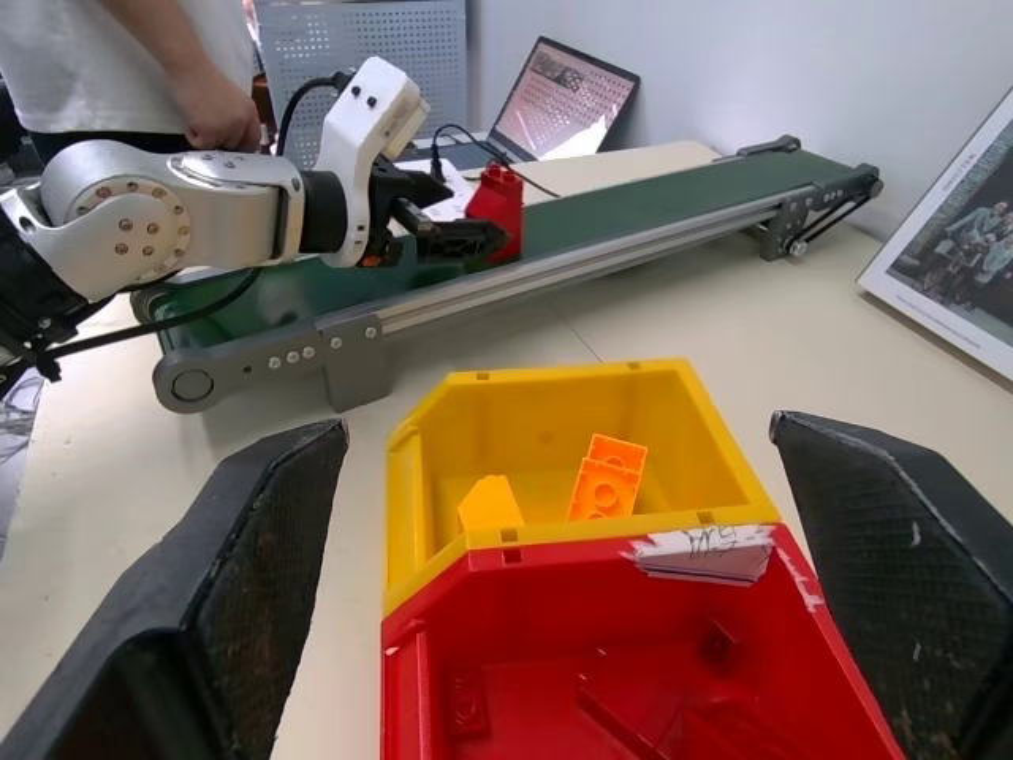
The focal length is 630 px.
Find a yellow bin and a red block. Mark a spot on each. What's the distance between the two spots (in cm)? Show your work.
Yellow bin: pixel (523, 426), depth ≈ 36.7 cm
Red block: pixel (535, 653), depth ≈ 28.2 cm
Difference across the image ≈ 9.7 cm
Depth difference = 36.7 - 28.2 = 8.5 cm
Total distance = √(difference across the image² + depth difference²) = √(9.7² + 8.5²) = 12.9 cm
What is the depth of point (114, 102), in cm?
82.6
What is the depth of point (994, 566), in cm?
6.0
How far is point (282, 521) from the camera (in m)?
0.075
